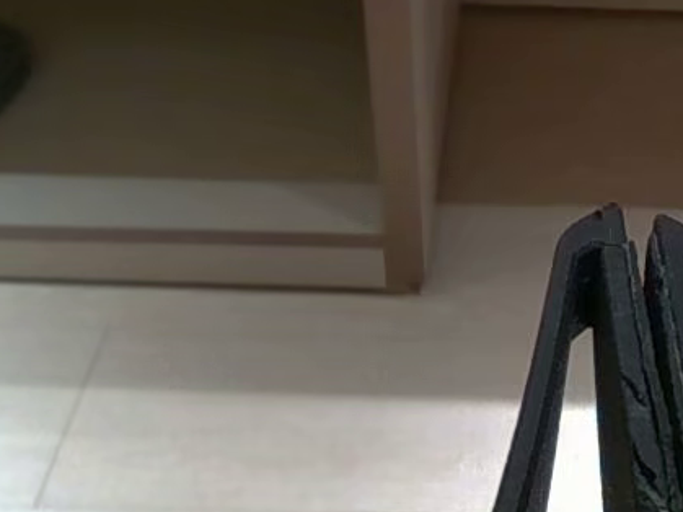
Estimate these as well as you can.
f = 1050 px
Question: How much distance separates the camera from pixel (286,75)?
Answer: 118.8 centimetres.

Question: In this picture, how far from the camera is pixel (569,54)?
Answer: 129.6 centimetres.

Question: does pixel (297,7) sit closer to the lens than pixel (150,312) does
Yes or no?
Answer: No.

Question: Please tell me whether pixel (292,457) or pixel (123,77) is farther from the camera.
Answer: Pixel (123,77).

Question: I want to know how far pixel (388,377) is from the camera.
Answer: 96.5 centimetres.

